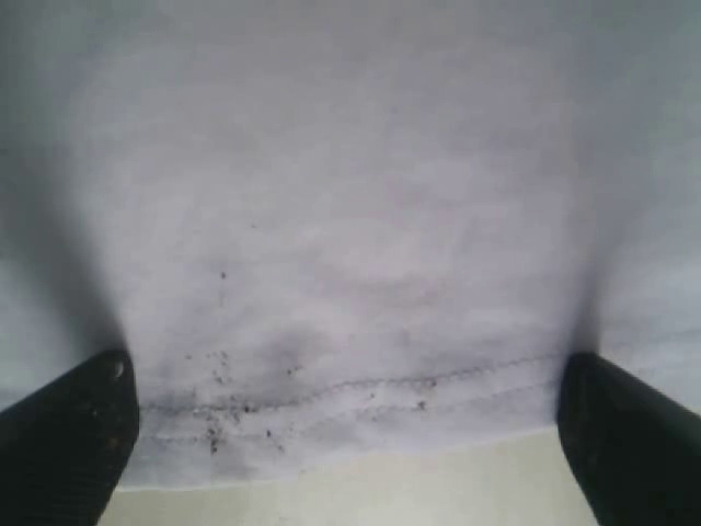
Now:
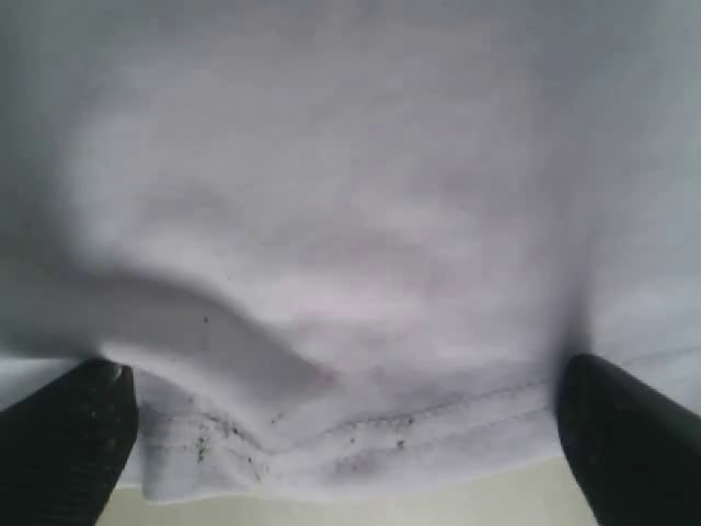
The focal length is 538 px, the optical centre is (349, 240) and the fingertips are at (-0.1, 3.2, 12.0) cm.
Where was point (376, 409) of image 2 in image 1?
[398, 370]
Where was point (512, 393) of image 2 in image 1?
[538, 362]
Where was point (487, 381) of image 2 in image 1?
[514, 349]
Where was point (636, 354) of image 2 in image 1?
[654, 332]
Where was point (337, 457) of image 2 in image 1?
[357, 409]
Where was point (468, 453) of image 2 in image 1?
[489, 417]
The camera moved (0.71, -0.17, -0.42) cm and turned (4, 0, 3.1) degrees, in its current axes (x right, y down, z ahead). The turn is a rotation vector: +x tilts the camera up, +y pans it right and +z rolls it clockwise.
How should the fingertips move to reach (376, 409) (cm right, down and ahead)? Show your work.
Same point in image 1: (398, 370)
Lens distortion: small
With the camera's turn undone = (398, 370) rotated by (-4, 0, -3.1) degrees = (407, 408)
Disparity in x = 407 − 376 = 31 px
Pixels from centre = 407 − 349 = 58 px
Depth = (focal length × move right − pixels from centre × move ahead) / disparity = (538 × 0.71 − 58 × (-0.42)) / 31 = (381.98 − (-24.36)) / 31 = 406.34 / 31 = 13.1 cm
Right of the camera = (x − centre x) × depth / focal length = (376 − 349) × 13.1 / 538 = 0.7 cm
Down from the camera = (y − centre y) × depth / focal length = (409 − 240) × 13.1 / 538 = 4.1 cm
From the fingertips = (right, down, depth) − fingertips = (0.7, 4.1, 13.1) − (-0.1, 3.2, 12.0) = (0.8, 0.9, 1.1) cm
Between the fingers? maybe
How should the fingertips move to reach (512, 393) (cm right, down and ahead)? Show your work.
Same point in image 1: (538, 362)
Lens distortion: small
With the camera's turn undone = (538, 362) rotated by (-4, 0, -3.1) degrees = (549, 391)
Disparity in x = 549 − 512 = 37 px
Pixels from centre = 549 − 349 = 200 px
Depth = (focal length × move right − pixels from centre × move ahead) / disparity = (538 × 0.71 − 200 × (-0.42)) / 37 = (381.98 − (-84)) / 37 = 465.98 / 37 = 12.6 cm
Right of the camera = (x − centre x) × depth / focal length = (512 − 349) × 12.6 / 538 = 3.8 cm
Down from the camera = (y − centre y) × depth / focal length = (393 − 240) × 12.6 / 538 = 3.6 cm
From the fingertips = (right, down, depth) − fingertips = (3.8, 3.6, 12.6) − (-0.1, 3.2, 12.0) = (3.9, 0.4, 0.6) cm
Between the fingers? maybe
